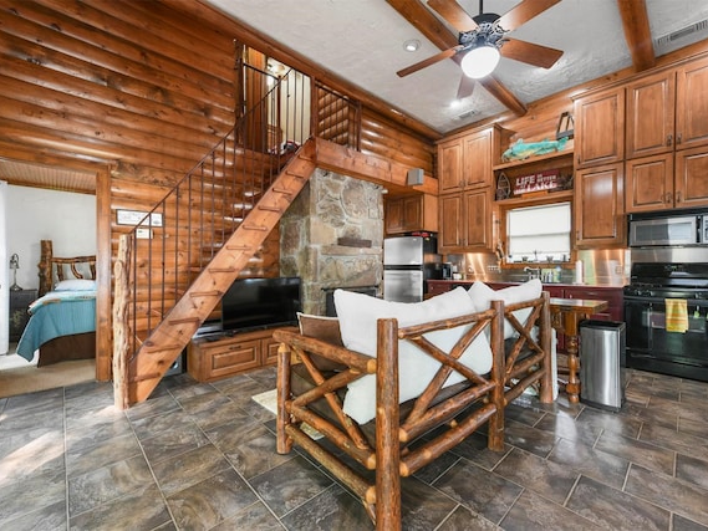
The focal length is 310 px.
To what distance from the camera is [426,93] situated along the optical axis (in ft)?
15.2

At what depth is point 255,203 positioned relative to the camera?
3.66 meters

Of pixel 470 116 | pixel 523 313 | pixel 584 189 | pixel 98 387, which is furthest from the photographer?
pixel 470 116

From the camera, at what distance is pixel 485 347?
196 centimetres

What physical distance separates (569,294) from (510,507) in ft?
10.9

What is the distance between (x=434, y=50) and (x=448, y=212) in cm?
262

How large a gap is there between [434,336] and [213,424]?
181cm

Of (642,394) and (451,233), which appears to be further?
(451,233)

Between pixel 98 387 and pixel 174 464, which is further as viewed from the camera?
pixel 98 387

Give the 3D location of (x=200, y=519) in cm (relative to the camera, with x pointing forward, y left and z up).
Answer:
(145, 71, -118)

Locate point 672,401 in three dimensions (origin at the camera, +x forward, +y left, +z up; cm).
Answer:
(267, -270, -115)

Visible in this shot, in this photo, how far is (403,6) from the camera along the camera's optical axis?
113 inches

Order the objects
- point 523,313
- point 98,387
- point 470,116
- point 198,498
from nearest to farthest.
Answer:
point 198,498 → point 523,313 → point 98,387 → point 470,116

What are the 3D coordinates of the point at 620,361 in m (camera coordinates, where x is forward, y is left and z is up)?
(2.46, -2.08, -0.75)

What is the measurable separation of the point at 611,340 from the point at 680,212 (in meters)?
2.26

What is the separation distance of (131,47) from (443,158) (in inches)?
183

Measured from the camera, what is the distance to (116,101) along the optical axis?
3127 millimetres

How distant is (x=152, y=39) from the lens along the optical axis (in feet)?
10.9

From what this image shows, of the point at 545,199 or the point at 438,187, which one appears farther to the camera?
the point at 438,187

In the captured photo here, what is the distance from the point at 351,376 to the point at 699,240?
14.0 feet

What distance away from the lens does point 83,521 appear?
4.71ft

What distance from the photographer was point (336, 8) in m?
3.05

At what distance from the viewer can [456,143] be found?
5564 mm
